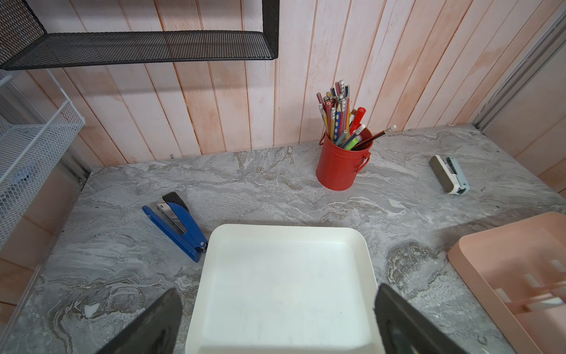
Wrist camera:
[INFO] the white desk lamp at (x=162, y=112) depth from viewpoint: Not in frame.
[INFO] foreground pick, pixel (x=441, y=97) vs pixel (x=421, y=286): Pixel (x=421, y=286).
[INFO] pixel (x=443, y=148) observed depth: 550 millimetres.
